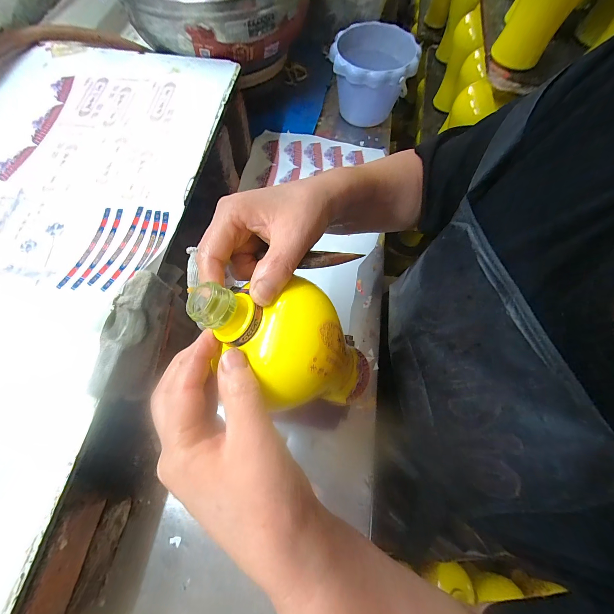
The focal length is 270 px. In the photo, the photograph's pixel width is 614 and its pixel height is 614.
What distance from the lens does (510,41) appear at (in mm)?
383

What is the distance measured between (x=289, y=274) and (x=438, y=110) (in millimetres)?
838

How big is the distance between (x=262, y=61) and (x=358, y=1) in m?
0.419

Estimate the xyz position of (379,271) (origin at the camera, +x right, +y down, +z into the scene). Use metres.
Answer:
(0.120, -0.059, 0.448)

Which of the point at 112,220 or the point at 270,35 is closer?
the point at 112,220

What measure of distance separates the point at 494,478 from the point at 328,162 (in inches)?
21.67

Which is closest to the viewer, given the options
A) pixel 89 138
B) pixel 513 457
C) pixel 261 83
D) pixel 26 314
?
pixel 513 457

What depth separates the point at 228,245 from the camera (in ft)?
0.611

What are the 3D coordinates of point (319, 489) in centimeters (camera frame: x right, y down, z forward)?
(1.5, 22.8, 33.4)

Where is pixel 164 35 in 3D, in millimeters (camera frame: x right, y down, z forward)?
(-214, -410, 405)

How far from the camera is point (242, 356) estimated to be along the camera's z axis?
168 millimetres

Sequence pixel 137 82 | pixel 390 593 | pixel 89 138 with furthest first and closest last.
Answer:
pixel 137 82 → pixel 89 138 → pixel 390 593

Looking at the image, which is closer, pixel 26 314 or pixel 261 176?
pixel 26 314

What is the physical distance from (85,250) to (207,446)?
29.5 cm

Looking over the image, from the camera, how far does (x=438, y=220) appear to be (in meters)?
0.325

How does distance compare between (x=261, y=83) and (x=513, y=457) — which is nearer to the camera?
(x=513, y=457)

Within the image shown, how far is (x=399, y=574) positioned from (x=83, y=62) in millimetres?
749

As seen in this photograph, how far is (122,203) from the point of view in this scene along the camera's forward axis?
0.326 meters

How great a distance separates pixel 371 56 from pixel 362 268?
487mm

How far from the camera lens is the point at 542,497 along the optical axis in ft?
0.611

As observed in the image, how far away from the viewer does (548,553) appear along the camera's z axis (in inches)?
7.12

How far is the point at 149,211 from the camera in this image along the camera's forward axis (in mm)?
320

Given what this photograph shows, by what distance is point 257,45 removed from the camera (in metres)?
0.427
